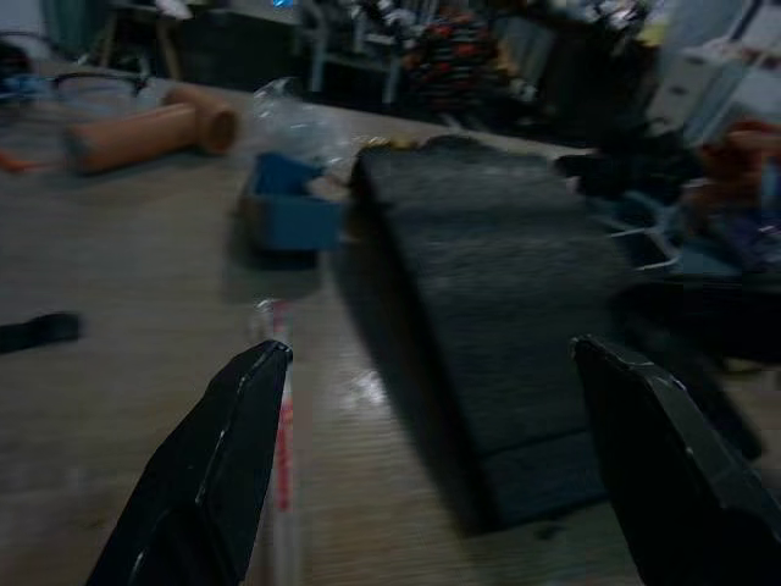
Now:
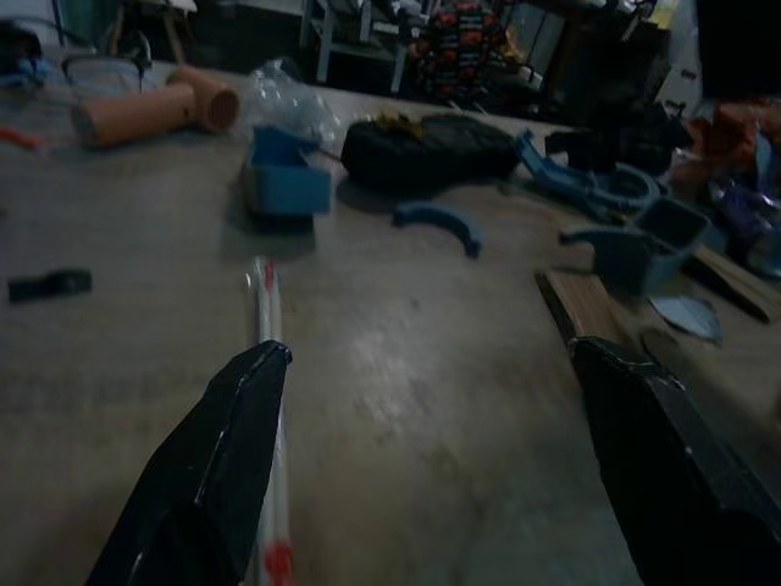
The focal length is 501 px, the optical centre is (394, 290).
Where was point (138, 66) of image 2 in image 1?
[135, 85]
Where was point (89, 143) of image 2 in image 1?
[82, 168]
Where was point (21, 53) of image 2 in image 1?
[9, 69]
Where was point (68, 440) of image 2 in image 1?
[55, 522]
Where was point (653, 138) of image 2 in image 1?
[666, 167]
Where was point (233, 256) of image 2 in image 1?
[234, 296]
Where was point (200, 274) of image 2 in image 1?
[200, 316]
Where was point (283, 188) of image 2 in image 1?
[289, 222]
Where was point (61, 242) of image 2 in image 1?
[50, 281]
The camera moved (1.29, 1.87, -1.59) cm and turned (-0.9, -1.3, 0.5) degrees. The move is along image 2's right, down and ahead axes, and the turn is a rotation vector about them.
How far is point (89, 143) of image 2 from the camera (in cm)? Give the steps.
Match in image 1: (82, 168)
Lens distortion: small
Corrected for the turn = (82, 168) rotated by (0.9, 1.3, -0.5) degrees = (95, 164)
Shift in y = 164 - 143 = 21 px
Pixels from centre = 164 - 290 = -126 px
Depth = (focal length * move down - pixels from centre * move ahead) / shift = (501 * 1.87 - (-126) * (-1.59)) / 21 = (936.87 - 200.34) / 21 = 736.53 / 21 = 35.1 cm
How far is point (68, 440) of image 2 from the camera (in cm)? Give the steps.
Match in image 1: (55, 522)
Lens distortion: small
Corrected for the turn = (55, 522) rotated by (0.9, 1.3, -0.5) degrees = (76, 512)
Shift in y = 512 - 440 = 72 px
Pixels from centre = 512 - 290 = 222 px
Depth = (focal length * move down - pixels from centre * move ahead) / shift = (501 * 1.87 - 222 * (-1.59)) / 72 = (936.87 - (-352.98)) / 72 = 1289.85 / 72 = 17.9 cm
